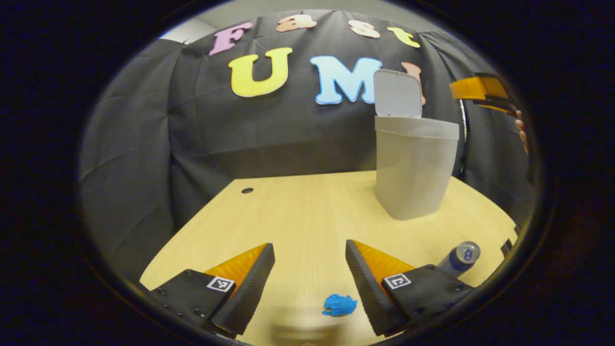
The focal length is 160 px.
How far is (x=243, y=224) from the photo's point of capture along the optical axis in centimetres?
40.0

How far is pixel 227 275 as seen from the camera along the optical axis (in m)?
0.075

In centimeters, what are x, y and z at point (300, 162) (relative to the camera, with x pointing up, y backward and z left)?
(7.8, -75.1, 3.2)

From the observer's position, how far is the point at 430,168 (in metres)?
0.259

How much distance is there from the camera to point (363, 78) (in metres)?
0.556

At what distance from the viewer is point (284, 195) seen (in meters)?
0.554

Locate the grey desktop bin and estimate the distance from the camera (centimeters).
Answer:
(413,163), 26.7 centimeters

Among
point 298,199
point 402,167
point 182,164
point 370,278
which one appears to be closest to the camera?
point 370,278

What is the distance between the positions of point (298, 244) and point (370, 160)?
62.4 cm

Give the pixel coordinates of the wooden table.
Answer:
(298, 211)

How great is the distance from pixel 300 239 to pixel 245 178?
57.0cm

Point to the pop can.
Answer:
[460, 258]

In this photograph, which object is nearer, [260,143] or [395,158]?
[395,158]

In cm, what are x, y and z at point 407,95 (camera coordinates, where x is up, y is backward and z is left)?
(30.7, -36.4, -33.6)

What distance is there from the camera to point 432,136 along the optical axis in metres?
0.226

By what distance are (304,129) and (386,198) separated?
48.7 centimetres

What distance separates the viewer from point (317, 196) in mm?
526

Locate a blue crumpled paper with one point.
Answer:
(339, 304)

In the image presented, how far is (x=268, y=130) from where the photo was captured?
2.217ft

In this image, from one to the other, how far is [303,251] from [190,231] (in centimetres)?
36.8

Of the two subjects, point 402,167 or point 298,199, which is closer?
point 402,167
